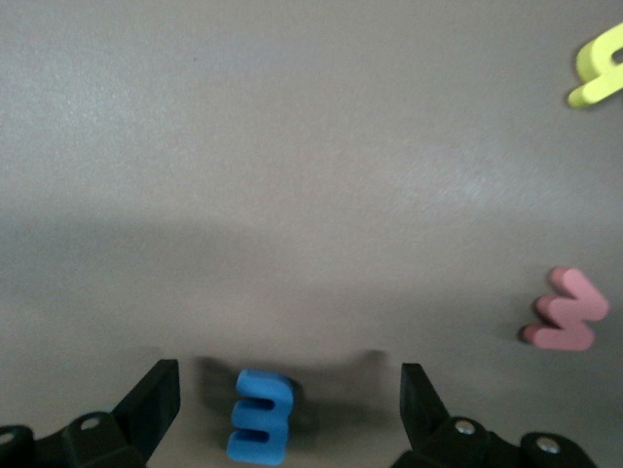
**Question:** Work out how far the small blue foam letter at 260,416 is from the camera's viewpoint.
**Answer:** Its depth is about 6.0 in.

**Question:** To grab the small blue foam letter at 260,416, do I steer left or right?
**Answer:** Should be left.

